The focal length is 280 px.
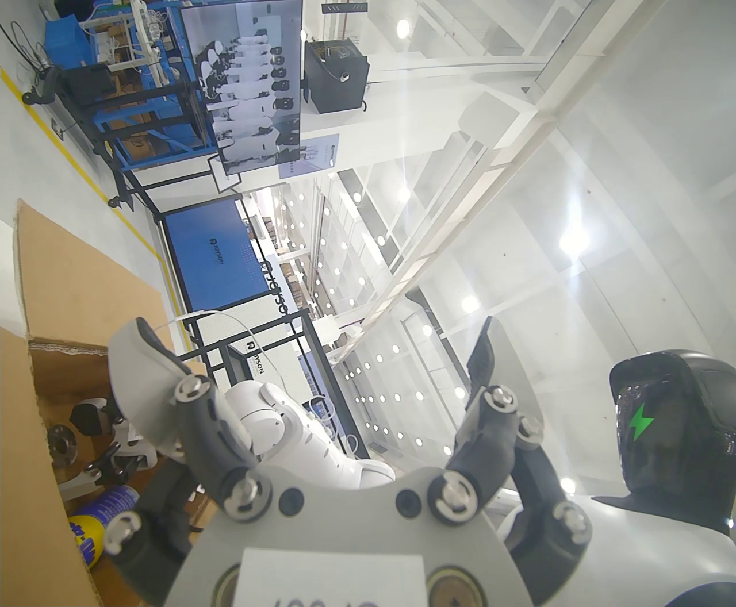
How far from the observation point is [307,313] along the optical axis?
109.4 cm

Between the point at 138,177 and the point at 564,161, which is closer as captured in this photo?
the point at 138,177

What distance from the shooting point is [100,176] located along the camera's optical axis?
2.235 m

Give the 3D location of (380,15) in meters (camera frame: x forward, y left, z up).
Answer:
(3.693, -0.415, 4.228)

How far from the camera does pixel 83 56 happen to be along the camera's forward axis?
6.449 feet

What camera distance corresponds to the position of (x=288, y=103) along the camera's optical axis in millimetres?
2316

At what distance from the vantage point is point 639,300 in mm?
3638

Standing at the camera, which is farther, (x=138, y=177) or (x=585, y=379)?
(x=585, y=379)

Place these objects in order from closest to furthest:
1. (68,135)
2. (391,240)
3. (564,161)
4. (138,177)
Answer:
(68,135), (138,177), (564,161), (391,240)

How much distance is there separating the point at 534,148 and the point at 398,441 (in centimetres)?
661.8

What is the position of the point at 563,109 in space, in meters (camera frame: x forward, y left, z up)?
(3.866, -3.190, 3.001)

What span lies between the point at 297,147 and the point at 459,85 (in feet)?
7.927

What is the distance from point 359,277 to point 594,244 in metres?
4.206

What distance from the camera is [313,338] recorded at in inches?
43.15

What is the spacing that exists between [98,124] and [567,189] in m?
5.778

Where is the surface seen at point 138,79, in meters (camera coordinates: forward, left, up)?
(2.233, 1.888, 2.032)

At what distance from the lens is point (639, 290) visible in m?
3.609

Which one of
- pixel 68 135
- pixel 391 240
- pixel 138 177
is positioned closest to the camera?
pixel 68 135

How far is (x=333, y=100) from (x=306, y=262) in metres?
3.360

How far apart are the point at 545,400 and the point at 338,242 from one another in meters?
5.011

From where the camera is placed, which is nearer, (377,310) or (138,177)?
(138,177)

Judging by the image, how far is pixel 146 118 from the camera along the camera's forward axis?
2.332m

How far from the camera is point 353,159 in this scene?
388.3 cm
